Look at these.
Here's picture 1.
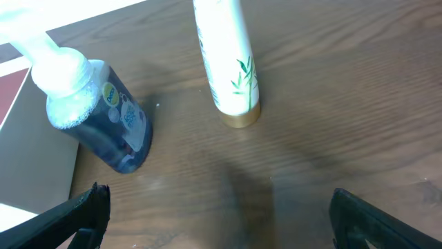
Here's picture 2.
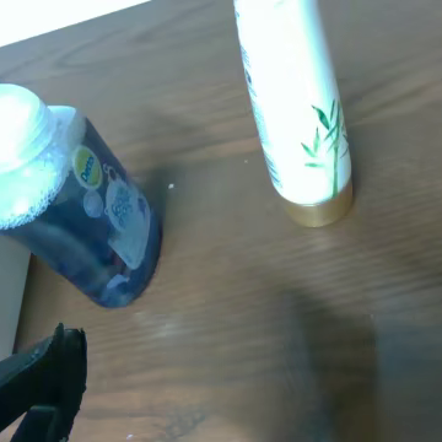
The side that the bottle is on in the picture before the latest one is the left.
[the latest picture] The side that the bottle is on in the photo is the right.
